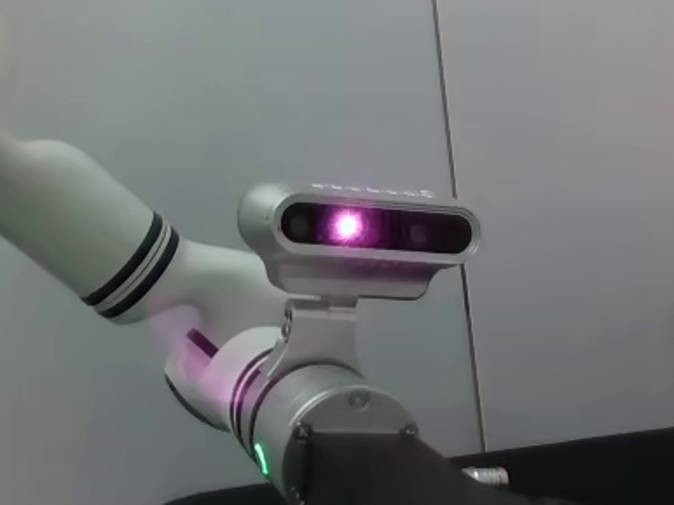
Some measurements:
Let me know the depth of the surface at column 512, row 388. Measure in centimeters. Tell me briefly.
Close to 79.6 centimeters.
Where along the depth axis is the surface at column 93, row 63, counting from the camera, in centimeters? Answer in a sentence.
The surface at column 93, row 63 sits about 72.2 centimeters away.
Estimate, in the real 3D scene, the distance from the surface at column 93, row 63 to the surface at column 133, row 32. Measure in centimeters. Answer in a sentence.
I'd say 3.5 centimeters.
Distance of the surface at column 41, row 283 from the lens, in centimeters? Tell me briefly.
75.5 centimeters, roughly.
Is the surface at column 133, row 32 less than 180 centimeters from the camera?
Yes
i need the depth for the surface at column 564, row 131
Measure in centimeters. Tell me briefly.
Close to 76.2 centimeters.
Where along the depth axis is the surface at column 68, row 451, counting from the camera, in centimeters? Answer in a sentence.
I'd say 77.8 centimeters.
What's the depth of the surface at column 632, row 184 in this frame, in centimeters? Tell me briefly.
Approximately 77.3 centimeters.
